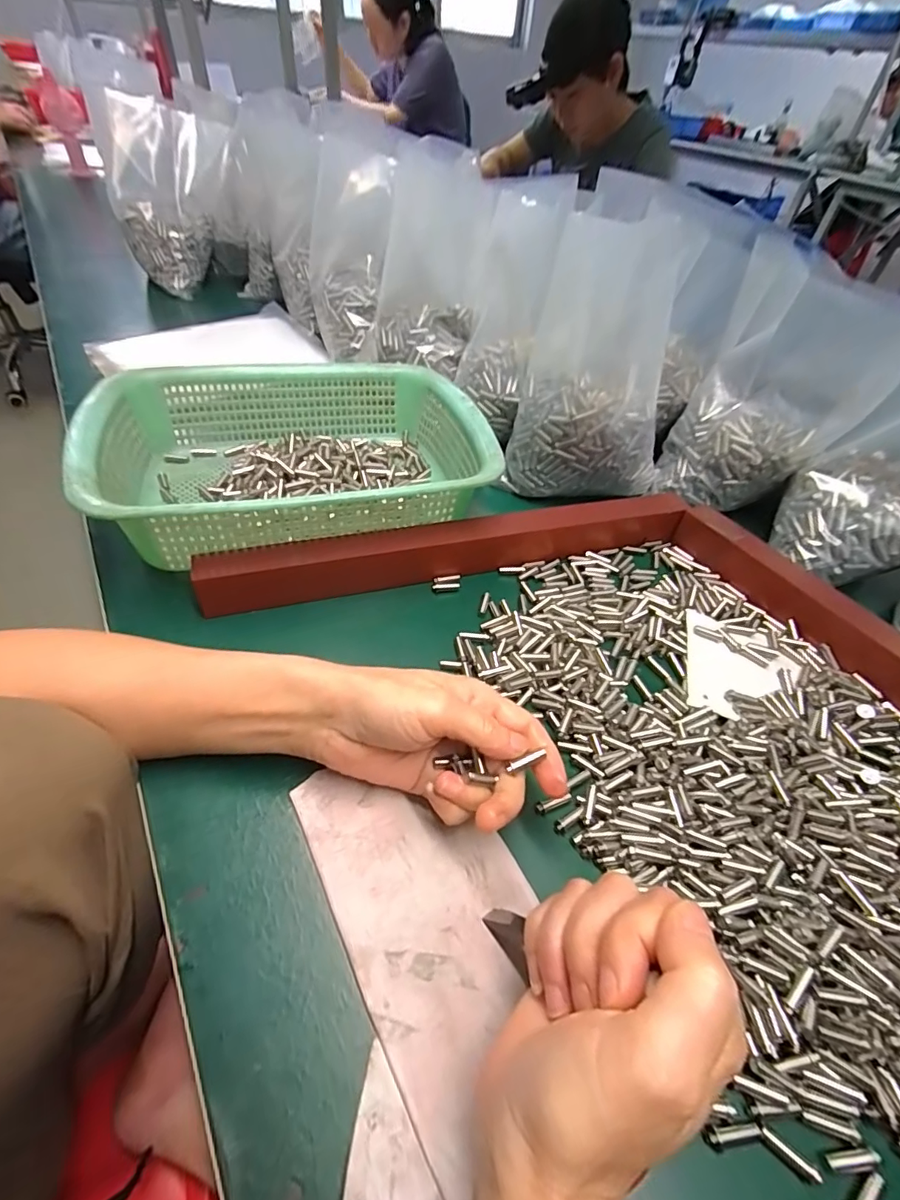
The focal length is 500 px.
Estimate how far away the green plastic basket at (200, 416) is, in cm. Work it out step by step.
Endpoints: (60, 469), (504, 460)
Actual size ~ 37.0 cm
Apparent size = sqrt((504 - 60)**2 + (469 - 460)**2) = 444 px
Distance = focal length * actual size / apparent size = 500 * 37.0 / 444 = 41.7 cm
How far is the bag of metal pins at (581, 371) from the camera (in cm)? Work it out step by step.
Endpoints: (607, 218), (571, 497)
Actual size ~ 24.8 cm
Apparent size = sqrt((607 - 571)**2 + (497 - 218)**2) = 281 px
Distance = focal length * actual size / apparent size = 500 * 24.8 / 281 = 44.1 cm
